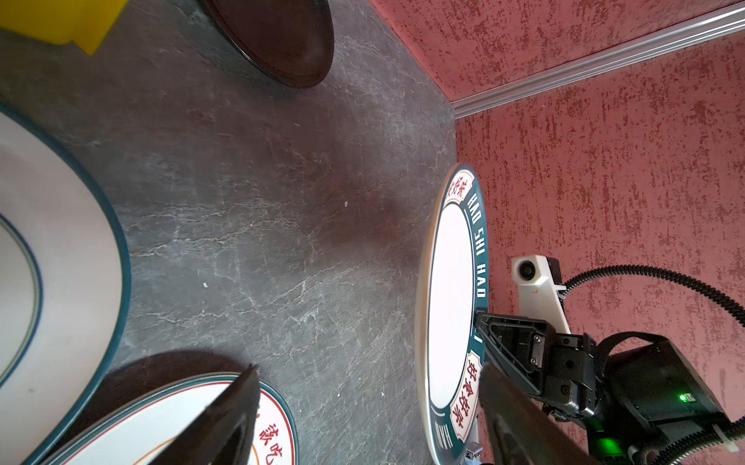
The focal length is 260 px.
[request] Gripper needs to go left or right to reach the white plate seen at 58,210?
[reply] left
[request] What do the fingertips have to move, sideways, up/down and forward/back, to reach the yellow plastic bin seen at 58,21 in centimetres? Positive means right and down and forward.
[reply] -13.7, -11.3, +8.3
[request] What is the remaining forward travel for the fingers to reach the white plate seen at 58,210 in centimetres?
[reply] 5.7
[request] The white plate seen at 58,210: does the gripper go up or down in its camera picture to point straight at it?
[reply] up
